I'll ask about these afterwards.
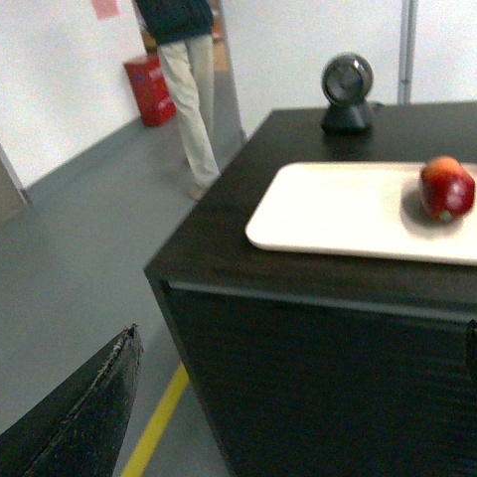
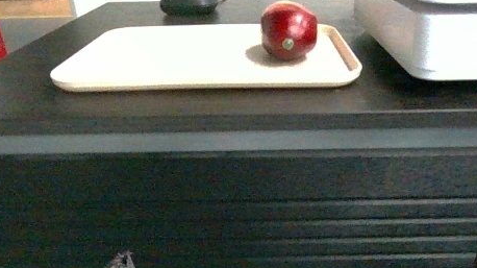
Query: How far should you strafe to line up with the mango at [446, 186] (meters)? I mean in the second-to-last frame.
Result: right: 0.195
